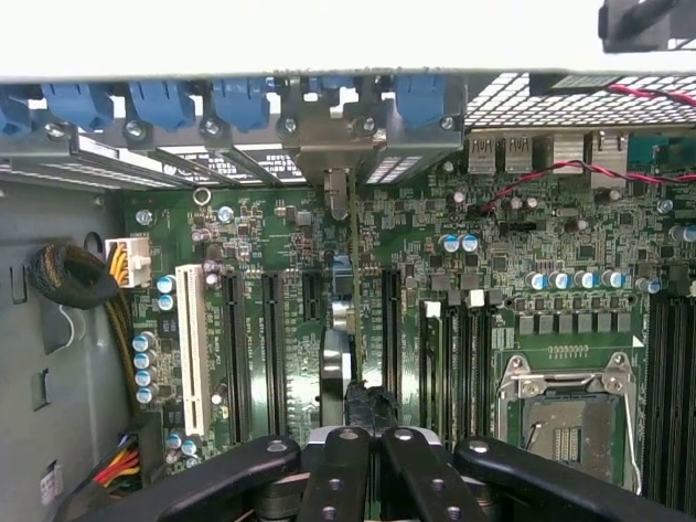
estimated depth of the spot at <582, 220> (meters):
0.22
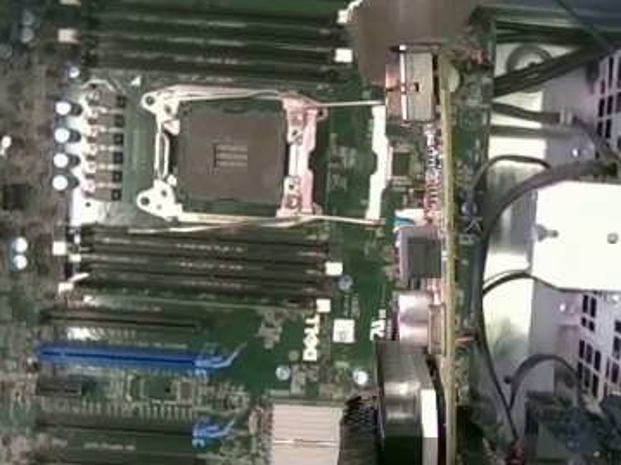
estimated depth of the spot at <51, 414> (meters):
0.40
